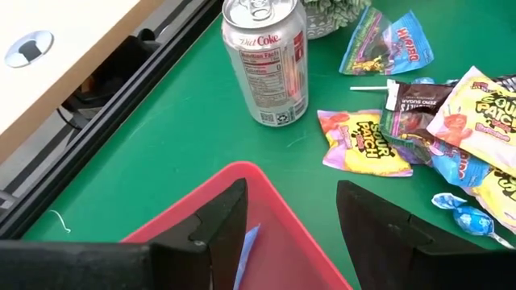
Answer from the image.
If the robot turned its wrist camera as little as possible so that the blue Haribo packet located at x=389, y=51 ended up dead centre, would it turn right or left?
right
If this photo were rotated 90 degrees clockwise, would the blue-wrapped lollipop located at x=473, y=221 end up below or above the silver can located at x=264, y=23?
below
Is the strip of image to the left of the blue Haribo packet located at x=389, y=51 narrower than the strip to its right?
no
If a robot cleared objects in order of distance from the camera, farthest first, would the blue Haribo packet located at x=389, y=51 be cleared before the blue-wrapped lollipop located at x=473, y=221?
yes
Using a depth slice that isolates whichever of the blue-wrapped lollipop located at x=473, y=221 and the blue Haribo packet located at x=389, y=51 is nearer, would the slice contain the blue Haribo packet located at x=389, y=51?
no
